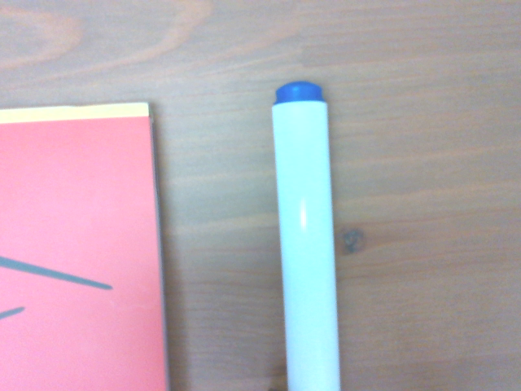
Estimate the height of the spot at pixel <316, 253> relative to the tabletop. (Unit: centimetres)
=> 1.6 cm
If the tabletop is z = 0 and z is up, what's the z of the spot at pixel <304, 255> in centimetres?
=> 1.6 cm
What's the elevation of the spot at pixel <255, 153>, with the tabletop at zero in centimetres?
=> 0.0 cm
